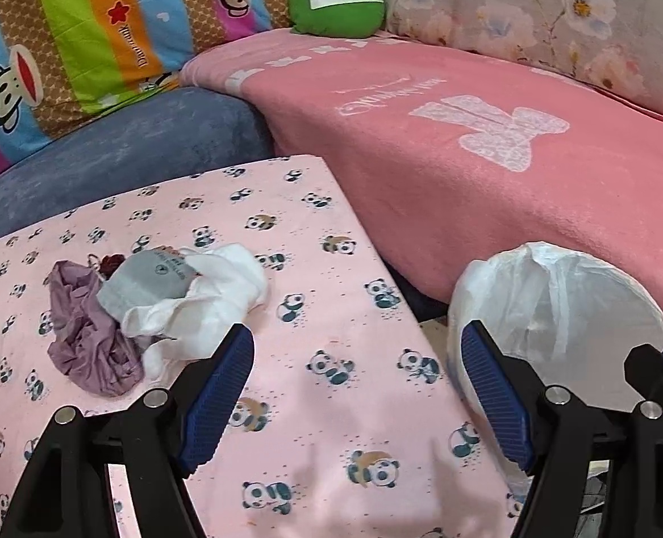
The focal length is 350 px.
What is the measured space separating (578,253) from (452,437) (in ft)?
0.796

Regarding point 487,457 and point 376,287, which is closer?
point 487,457

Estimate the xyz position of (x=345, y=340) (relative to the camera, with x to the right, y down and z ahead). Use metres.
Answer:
(0.011, 0.059, 0.287)

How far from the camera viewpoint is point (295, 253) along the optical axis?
0.362 metres

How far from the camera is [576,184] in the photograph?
0.364 metres

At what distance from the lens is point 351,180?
1.861 feet

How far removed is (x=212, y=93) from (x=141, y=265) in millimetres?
703

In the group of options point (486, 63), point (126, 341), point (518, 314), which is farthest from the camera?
point (486, 63)

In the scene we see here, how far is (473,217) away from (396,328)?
0.211m

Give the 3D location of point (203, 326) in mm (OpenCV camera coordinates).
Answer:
(-103, 47, 265)

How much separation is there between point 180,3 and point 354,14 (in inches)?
23.09

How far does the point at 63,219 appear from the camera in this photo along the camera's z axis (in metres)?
0.440

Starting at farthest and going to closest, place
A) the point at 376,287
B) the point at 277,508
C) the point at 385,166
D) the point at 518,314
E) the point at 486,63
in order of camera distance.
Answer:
1. the point at 486,63
2. the point at 385,166
3. the point at 518,314
4. the point at 376,287
5. the point at 277,508

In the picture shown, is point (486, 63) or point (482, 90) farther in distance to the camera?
point (486, 63)

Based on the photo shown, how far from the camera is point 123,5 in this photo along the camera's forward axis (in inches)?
23.71

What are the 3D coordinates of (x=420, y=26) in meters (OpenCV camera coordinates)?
(0.287, -0.803, 0.934)

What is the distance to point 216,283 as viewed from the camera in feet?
0.874

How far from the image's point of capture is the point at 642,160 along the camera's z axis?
39.7 cm

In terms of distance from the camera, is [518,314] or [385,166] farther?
[385,166]

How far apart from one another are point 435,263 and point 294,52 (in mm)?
713

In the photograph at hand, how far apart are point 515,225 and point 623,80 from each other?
27.74 inches

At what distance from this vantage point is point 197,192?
454 millimetres

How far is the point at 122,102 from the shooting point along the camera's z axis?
80.6 cm
